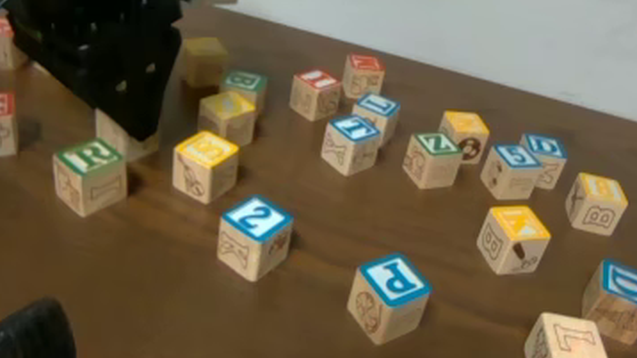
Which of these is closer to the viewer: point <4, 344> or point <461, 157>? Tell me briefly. Of point <4, 344> and point <461, 157>, the shallower in depth is point <4, 344>.
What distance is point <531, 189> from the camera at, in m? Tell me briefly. Looking through the camera, point <531, 189> is about 0.431 m away.
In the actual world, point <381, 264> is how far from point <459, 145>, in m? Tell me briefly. Point <459, 145> lies at a distance from point <381, 264> of about 0.171 m.
